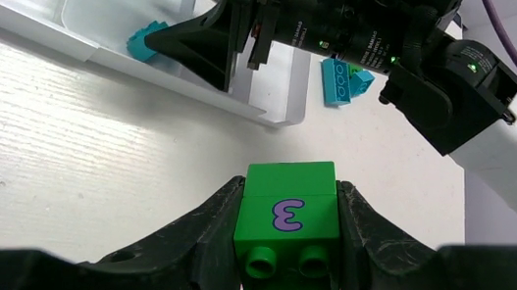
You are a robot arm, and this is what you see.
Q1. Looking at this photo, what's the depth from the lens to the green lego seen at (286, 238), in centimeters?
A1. 11.2cm

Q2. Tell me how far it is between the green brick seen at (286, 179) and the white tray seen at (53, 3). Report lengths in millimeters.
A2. 309mm

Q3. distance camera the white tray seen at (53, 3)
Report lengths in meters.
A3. 0.322m

